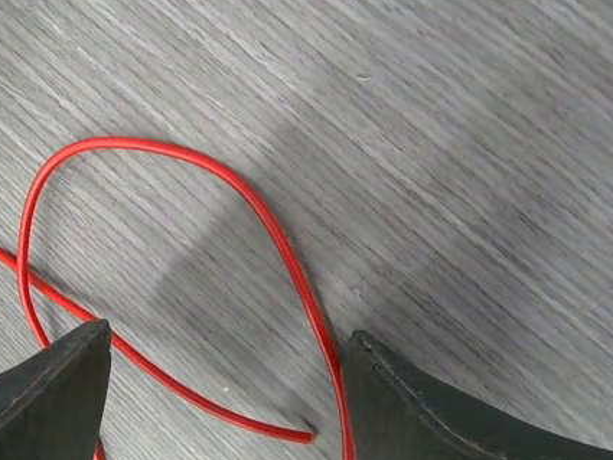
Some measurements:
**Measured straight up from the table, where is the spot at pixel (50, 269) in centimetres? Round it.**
0 centimetres

